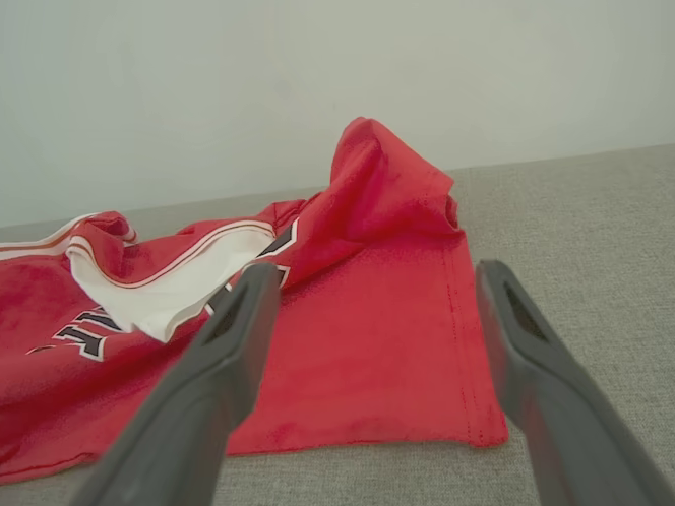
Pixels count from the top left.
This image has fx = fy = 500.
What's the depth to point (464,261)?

30.0 cm, roughly.

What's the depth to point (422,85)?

54.5 cm, roughly.

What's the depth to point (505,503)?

18.8 cm, roughly.

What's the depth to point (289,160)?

62.7 cm, roughly.

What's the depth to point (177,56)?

58.3 cm, roughly.

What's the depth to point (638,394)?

20.6 cm, roughly.

